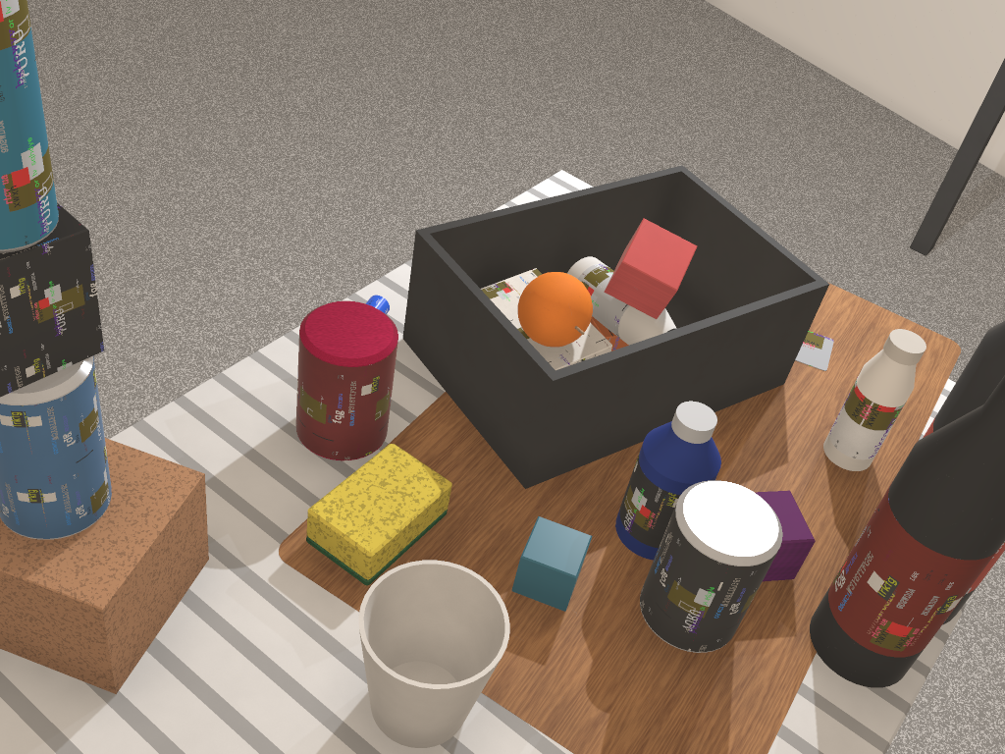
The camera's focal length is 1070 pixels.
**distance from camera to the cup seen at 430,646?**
0.719 m

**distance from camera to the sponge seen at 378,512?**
0.774 m

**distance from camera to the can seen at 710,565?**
0.705 m

